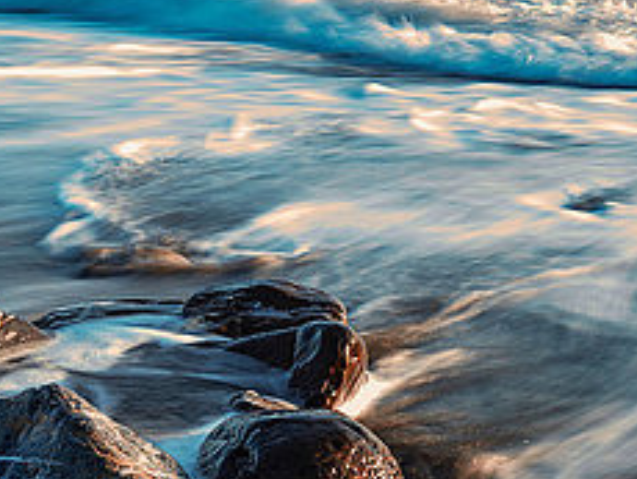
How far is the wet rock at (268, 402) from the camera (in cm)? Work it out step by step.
Endpoints: (230, 405), (296, 405)
True size ≈ 16.2 cm
Size in pixels = 296 − 230 = 66 px
Focal length ≈ 1230 px
Depth = focal length × true size / size in pixels = 1230 × 16.2 / 66 = 301.9 cm
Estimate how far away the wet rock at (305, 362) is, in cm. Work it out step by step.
Endpoints: (228, 349), (367, 349)
True size ≈ 36.7 cm
Size in pixels = 367 − 228 = 139 px
Depth = focal length × true size / size in pixels = 1230 × 36.7 / 139 = 324.8 cm
